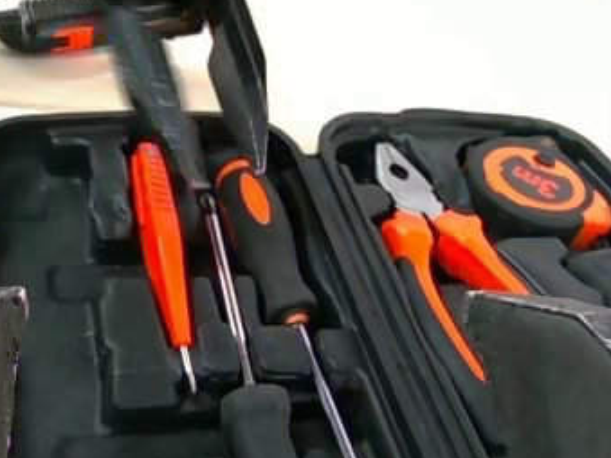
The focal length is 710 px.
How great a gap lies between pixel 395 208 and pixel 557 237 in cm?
6.7

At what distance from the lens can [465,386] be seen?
231 mm

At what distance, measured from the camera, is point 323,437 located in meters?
0.221

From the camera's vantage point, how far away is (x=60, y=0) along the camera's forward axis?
348mm

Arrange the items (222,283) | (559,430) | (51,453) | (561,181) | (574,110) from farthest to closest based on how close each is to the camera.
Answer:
1. (574,110)
2. (561,181)
3. (222,283)
4. (51,453)
5. (559,430)

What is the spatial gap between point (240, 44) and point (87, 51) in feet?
0.398

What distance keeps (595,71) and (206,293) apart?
0.339 meters

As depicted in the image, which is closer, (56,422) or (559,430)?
(559,430)

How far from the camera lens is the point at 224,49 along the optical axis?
0.297 metres

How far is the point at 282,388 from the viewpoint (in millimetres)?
215

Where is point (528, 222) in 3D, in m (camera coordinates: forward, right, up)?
(0.302, 0.088, 0.002)

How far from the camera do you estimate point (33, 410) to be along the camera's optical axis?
0.209 metres

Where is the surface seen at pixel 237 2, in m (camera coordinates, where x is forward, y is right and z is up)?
(0.289, -0.028, 0.089)

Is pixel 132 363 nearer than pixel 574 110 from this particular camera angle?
Yes

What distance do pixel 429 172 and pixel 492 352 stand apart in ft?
0.748

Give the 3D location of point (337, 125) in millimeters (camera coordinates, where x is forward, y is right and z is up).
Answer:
(320, 13, 45)

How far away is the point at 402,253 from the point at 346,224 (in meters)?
0.024

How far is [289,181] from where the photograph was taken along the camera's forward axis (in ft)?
0.968

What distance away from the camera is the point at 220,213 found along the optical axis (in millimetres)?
282

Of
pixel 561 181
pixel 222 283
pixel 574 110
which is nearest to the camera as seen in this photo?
pixel 222 283

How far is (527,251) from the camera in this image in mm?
291

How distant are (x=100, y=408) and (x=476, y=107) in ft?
0.899
